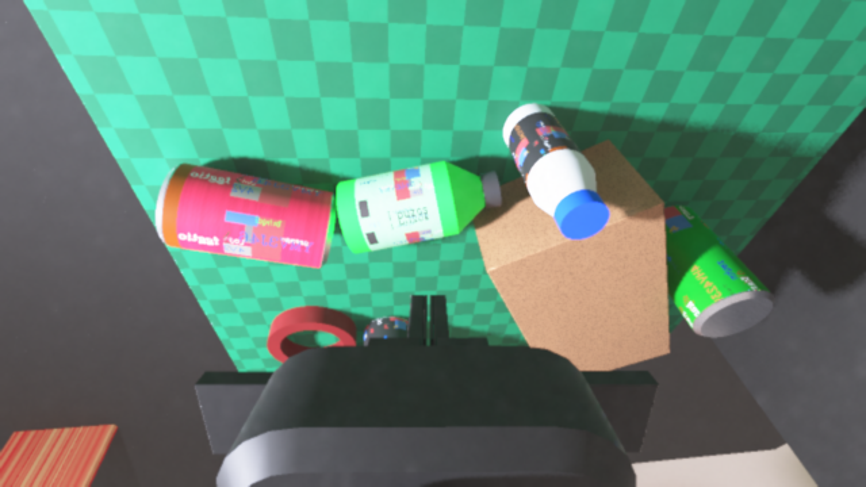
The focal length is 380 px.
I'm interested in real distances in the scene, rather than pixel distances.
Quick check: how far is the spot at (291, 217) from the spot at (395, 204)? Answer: Approximately 80 mm
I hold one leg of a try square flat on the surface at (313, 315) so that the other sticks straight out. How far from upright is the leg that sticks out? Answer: Approximately 88°
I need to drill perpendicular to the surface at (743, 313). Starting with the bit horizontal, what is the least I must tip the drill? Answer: Approximately 90°
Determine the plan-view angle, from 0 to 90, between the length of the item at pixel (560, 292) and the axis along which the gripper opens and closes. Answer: Approximately 64°
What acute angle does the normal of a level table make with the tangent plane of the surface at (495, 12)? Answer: Approximately 90°
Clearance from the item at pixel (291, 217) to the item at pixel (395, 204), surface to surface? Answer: Approximately 5 mm
